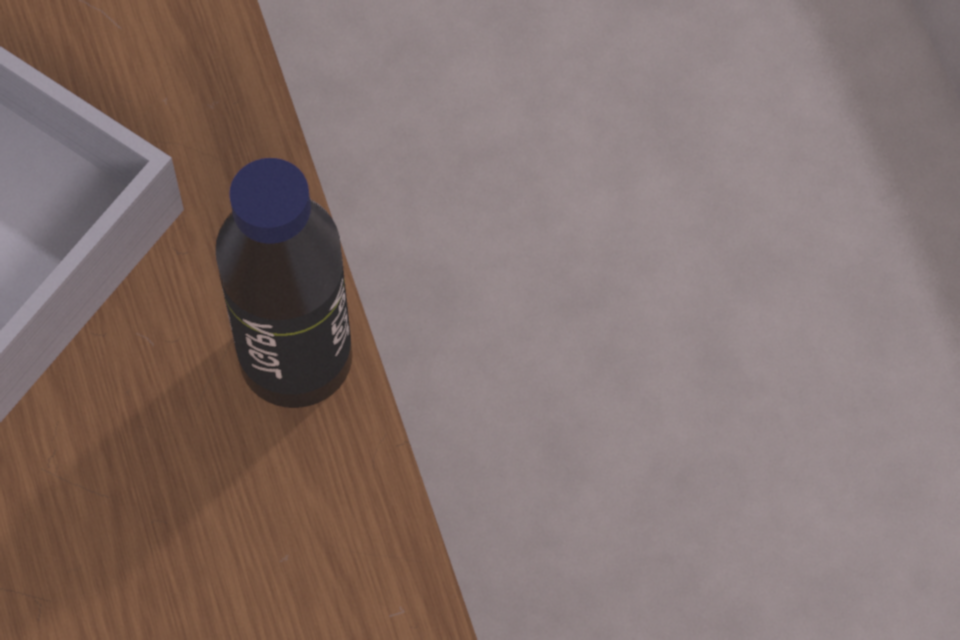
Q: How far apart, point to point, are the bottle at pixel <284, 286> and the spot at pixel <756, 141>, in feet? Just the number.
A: 4.0
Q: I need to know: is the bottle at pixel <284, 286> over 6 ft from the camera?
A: no
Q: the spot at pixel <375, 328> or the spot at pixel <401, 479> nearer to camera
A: spot at pixel <401, 479>
